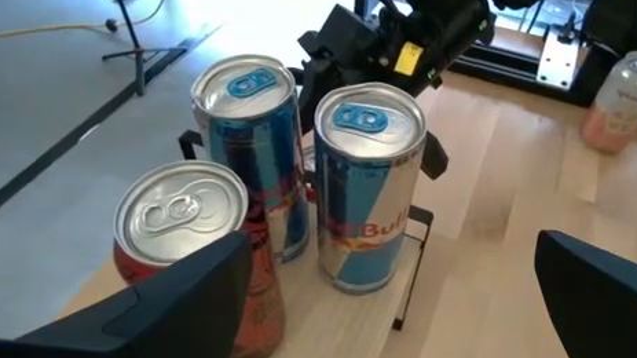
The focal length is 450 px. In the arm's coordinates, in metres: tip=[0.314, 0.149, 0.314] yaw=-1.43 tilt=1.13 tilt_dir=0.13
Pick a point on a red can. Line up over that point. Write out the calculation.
Red can: pixel (185, 229)
Where the gripper would land: below the picture
Offset right in the picture: about -0.074 m
Offset up in the picture: about 0.046 m
Picture right, in the arm's axes = (cos(yaw), sin(yaw)) = (cos(-1.43), sin(-1.43)) = (0.140, -0.990)
Picture up, in the arm's axes = (-sin(yaw), cos(yaw)) = (0.990, 0.140)
Move = offset right * picture right + offset up * picture up = -0.074 * (0.140, -0.990) + 0.046 * (0.990, 0.140) = (0.035, 0.080) m
New position = tip + move = (0.314, 0.149) + (0.035, 0.080) = (0.349, 0.229) m
Distance to move = sqrt(0.035^2 + 0.080^2) = 0.087 m
Lined up already (within 0.02 m)? 0.087 >= 0.02, so no
